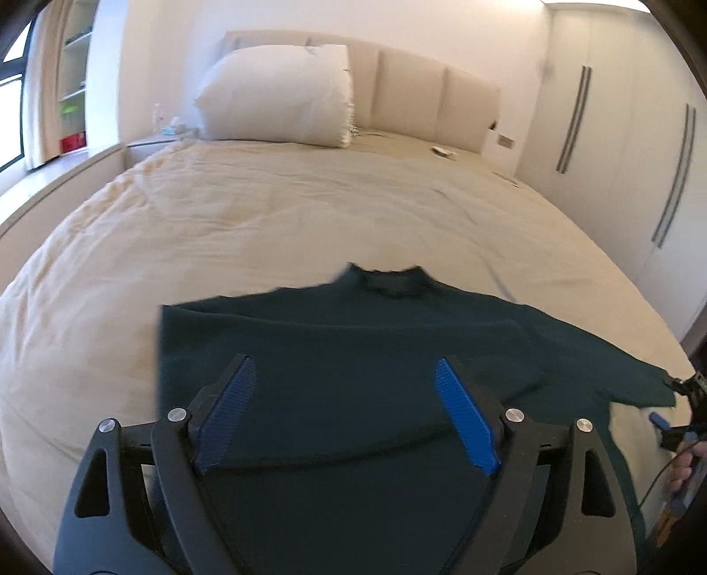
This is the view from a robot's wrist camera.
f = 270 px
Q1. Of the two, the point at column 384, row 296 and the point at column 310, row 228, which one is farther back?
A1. The point at column 310, row 228.

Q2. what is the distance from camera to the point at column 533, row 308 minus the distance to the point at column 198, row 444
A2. Around 29.9 cm.

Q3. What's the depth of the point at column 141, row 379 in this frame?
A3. Around 18.4 cm.

